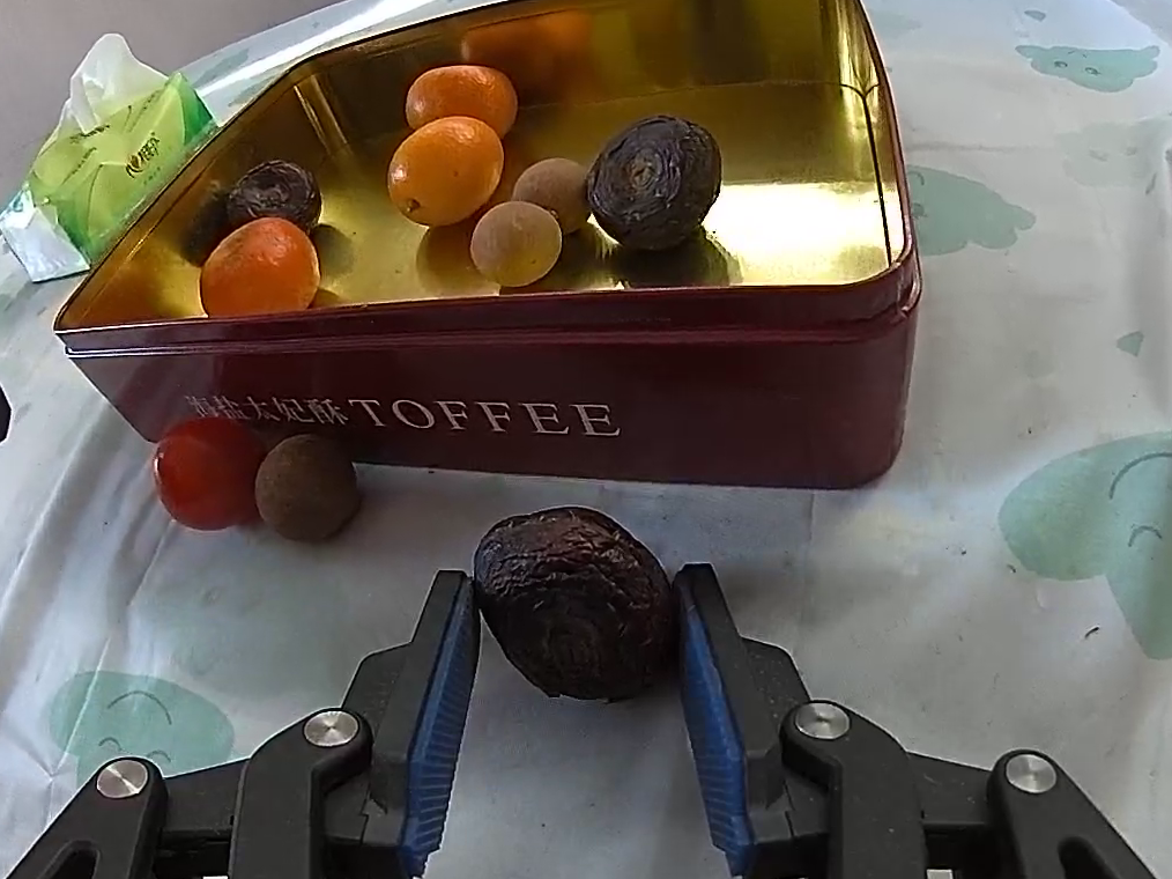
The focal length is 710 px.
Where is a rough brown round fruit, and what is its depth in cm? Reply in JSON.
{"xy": [304, 478], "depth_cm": 15.0}
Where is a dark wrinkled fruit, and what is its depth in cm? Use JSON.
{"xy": [575, 597], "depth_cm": 10.7}
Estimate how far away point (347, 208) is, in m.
0.264
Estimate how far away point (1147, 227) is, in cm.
14.7
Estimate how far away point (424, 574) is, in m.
0.148
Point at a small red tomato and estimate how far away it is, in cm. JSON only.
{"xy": [208, 462], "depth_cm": 15.8}
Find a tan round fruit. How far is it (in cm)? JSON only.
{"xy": [517, 242], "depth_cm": 18.7}
